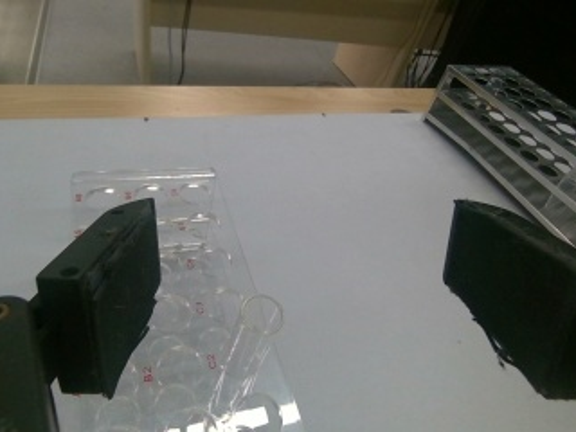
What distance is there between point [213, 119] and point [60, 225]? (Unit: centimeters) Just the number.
19.2
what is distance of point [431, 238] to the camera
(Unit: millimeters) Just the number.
345
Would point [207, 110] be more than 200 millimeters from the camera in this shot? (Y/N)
Y.
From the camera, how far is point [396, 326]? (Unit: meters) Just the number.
0.270
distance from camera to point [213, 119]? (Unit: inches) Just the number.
15.7
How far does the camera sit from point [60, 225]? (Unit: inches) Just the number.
10.3
